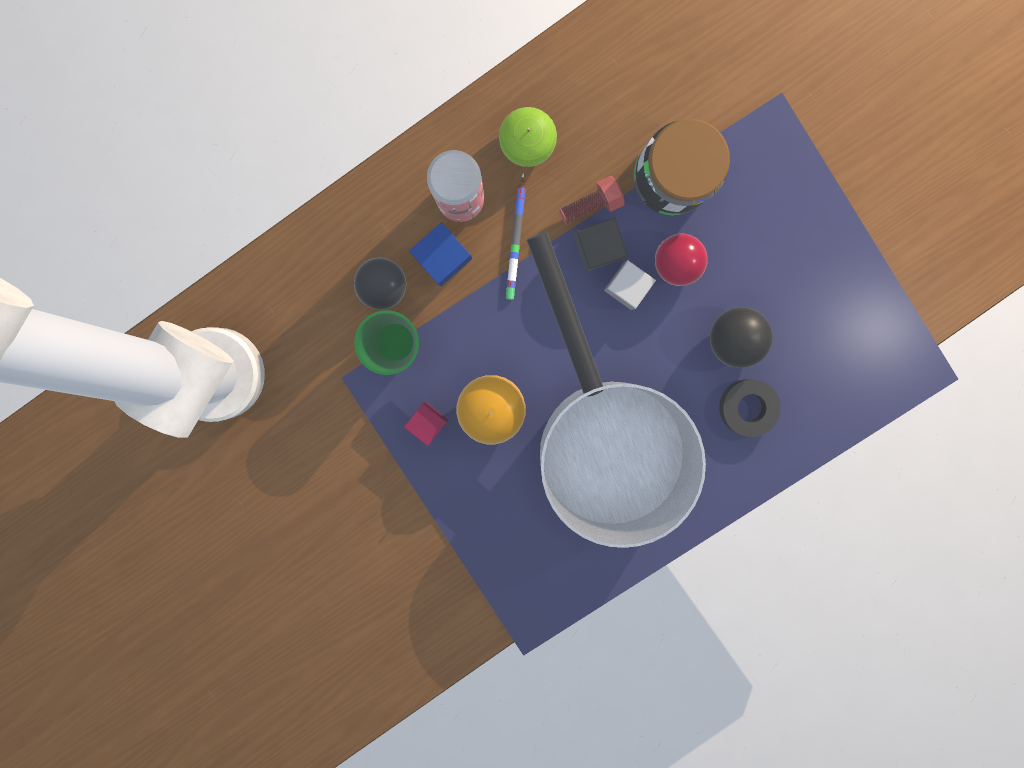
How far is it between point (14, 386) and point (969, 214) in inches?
62.79

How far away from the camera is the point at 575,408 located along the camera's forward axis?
3.274 feet

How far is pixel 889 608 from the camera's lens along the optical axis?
1682 millimetres

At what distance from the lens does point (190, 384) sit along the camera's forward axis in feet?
2.730

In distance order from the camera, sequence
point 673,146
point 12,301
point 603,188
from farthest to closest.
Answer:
point 603,188 → point 673,146 → point 12,301

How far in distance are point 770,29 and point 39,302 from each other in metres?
1.358

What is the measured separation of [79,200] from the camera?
64.17 inches

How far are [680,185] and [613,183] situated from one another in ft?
0.294

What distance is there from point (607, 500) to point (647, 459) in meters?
0.065

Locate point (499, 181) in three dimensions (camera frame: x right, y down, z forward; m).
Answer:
(-0.014, -0.227, 0.991)

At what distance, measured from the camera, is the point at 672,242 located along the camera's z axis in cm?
94.6

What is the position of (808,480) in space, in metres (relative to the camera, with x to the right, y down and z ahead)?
(0.559, 0.182, 1.668)

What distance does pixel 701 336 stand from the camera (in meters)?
0.999

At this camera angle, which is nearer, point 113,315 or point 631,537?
point 631,537

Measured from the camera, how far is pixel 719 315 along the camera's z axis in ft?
3.273

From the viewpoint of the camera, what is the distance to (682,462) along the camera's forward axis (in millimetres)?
1000

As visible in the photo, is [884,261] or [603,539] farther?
[884,261]

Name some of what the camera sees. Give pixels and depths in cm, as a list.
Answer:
- ball (741, 337): 93.3 cm
- block (441, 254): 94.7 cm
